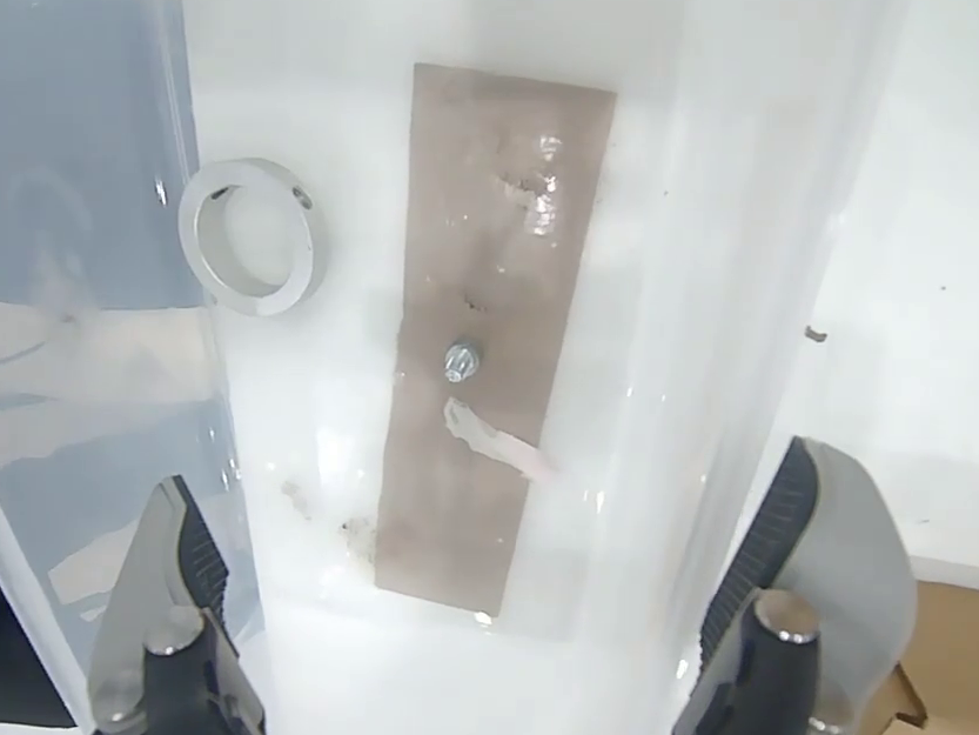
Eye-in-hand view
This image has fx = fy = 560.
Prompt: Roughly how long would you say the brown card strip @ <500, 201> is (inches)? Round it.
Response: 8

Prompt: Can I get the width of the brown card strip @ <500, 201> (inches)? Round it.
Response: 2

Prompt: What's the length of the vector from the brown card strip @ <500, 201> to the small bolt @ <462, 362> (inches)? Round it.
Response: 2

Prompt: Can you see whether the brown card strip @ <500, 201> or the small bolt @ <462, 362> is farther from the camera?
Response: small bolt

